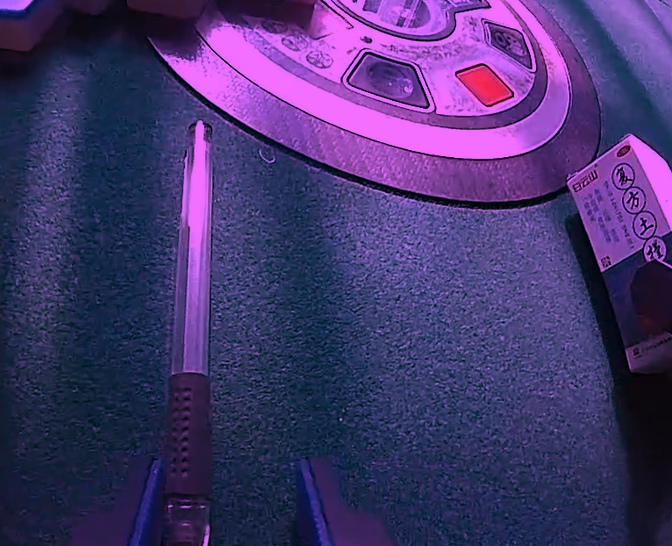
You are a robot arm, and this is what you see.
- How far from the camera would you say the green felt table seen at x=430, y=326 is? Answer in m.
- approximately 0.161 m
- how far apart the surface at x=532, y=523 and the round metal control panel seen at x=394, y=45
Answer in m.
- approximately 0.188 m
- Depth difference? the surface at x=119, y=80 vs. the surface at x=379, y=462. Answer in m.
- approximately 0.036 m
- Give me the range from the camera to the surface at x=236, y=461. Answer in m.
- approximately 0.127 m
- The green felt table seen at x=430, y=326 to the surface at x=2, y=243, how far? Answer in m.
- approximately 0.129 m
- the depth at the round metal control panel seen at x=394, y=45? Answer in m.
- approximately 0.218 m
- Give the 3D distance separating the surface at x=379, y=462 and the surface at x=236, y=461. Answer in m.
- approximately 0.038 m
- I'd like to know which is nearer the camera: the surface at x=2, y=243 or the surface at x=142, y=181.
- the surface at x=2, y=243
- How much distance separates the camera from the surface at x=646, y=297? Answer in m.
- approximately 0.161 m
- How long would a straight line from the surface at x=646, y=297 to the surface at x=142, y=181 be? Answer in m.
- approximately 0.168 m
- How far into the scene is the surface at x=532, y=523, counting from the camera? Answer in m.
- approximately 0.142 m
